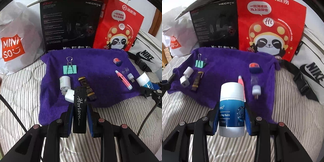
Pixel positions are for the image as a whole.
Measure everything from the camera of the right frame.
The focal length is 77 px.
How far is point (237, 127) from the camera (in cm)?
8.3
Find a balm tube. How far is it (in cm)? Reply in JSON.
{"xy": [232, 107], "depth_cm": 9.2}
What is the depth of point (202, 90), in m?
0.221
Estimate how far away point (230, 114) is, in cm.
8.8
